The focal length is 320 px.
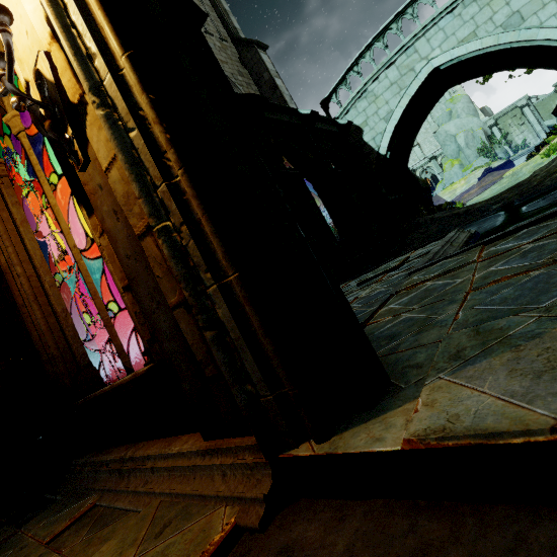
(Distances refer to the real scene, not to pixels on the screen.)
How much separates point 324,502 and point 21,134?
3793mm

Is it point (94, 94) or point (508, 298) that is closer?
point (94, 94)

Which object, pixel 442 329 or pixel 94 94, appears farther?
pixel 442 329

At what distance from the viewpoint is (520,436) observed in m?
0.78

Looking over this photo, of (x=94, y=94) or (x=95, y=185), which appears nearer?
(x=94, y=94)

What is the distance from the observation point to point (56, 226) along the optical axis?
409 cm

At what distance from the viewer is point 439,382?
1167 millimetres

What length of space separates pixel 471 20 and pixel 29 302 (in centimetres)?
1543

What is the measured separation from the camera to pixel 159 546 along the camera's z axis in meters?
1.33

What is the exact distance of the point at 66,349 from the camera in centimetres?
338

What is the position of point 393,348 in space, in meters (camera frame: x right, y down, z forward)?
(0.64, 0.38, 1.85)

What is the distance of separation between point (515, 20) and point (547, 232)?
12.8 metres

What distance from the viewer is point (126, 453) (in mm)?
2322

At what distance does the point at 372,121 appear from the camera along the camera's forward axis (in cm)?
1392

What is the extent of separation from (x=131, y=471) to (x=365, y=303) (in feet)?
8.81

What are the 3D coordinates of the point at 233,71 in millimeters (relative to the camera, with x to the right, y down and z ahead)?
(-2247, -10293, 15442)

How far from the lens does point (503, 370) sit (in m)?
1.04

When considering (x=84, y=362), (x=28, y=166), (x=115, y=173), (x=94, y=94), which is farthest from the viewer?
(x=28, y=166)

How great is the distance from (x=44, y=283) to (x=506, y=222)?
7651 millimetres

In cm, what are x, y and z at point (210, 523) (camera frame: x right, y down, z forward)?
(-27, 95, 131)

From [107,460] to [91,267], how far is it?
159cm

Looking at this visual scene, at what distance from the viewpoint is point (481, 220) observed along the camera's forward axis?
9235 mm

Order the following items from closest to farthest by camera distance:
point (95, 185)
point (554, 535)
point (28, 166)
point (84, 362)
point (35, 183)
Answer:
1. point (554, 535)
2. point (95, 185)
3. point (84, 362)
4. point (35, 183)
5. point (28, 166)
